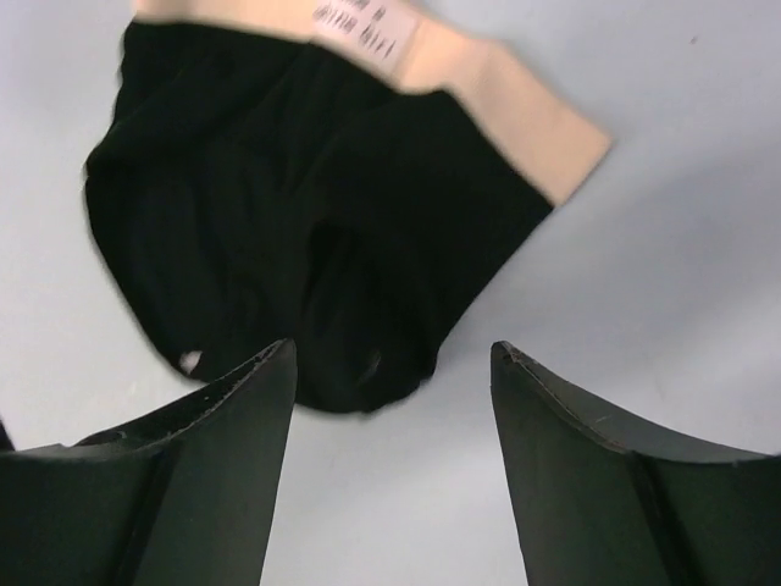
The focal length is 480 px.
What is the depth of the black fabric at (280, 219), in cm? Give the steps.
Actual size ≈ 22.5 cm
Edges: (87, 162), (488, 281)
Size in the image = √((488 - 87)² + (281 - 162)²) = 418 px
Depth = focal length × actual size / size in the image = 480 × 22.5 / 418 = 25.8 cm
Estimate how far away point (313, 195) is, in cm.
24.2
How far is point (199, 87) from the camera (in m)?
0.25
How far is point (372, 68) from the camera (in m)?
0.24
